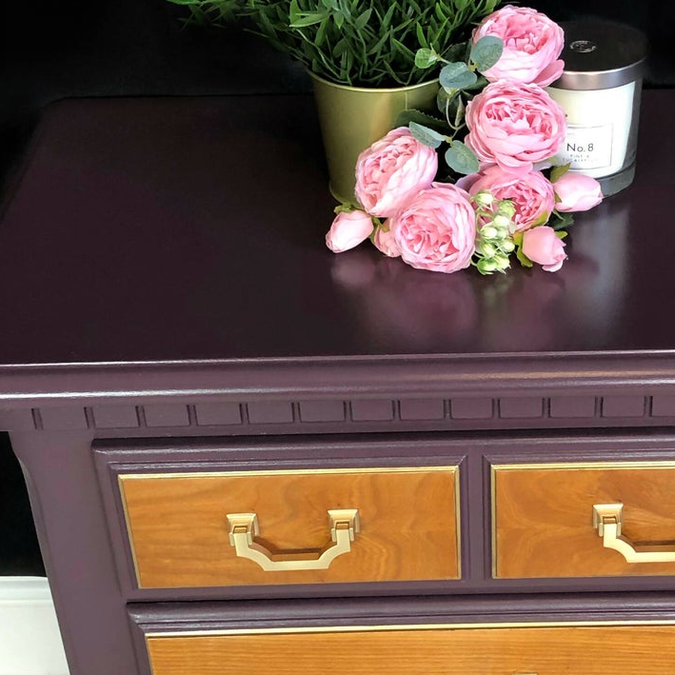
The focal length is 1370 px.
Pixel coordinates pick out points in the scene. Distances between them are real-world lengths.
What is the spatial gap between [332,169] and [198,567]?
14.5 inches

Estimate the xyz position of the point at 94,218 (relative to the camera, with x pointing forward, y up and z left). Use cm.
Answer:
(125, 10, 21)

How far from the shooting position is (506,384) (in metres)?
1.03

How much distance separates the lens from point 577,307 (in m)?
1.08

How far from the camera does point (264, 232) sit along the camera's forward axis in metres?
1.21

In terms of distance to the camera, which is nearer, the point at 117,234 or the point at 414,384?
the point at 414,384

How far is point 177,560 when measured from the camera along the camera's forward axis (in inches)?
46.6

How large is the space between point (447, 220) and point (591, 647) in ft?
1.36

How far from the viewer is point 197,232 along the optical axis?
3.99 feet

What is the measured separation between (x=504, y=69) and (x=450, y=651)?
1.68 feet

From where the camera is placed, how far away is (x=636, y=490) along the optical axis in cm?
111

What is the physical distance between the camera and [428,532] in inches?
45.2

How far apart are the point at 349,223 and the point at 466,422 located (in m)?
0.19

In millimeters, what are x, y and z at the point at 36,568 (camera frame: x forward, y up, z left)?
(1812, -300, 388)

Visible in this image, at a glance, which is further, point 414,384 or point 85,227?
point 85,227

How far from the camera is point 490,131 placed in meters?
1.09

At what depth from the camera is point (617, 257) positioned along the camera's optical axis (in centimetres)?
114

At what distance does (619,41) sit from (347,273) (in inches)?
12.8

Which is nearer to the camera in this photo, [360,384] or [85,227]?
[360,384]

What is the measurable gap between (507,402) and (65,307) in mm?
366

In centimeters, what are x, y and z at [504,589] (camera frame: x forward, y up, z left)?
(119, -22, -15)
